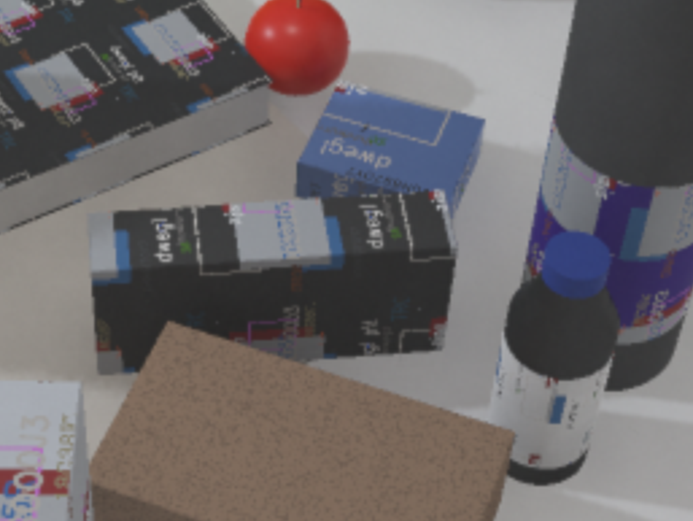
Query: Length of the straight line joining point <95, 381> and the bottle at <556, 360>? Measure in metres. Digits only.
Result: 0.250
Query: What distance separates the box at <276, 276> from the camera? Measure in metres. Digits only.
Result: 0.924
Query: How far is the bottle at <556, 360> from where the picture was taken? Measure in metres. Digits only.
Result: 0.863
